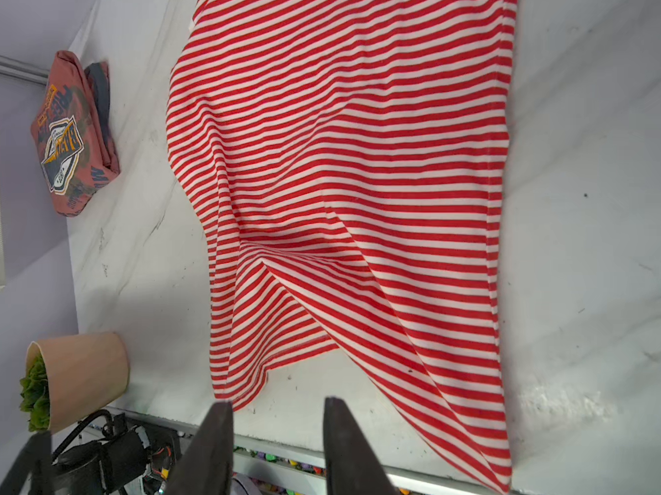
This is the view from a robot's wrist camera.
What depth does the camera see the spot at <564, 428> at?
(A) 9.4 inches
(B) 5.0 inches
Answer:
A
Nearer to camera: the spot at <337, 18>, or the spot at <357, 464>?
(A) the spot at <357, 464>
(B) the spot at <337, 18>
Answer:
A
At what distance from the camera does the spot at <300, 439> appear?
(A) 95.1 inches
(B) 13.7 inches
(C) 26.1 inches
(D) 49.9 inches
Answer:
B
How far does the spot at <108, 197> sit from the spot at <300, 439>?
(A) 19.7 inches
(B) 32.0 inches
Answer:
A
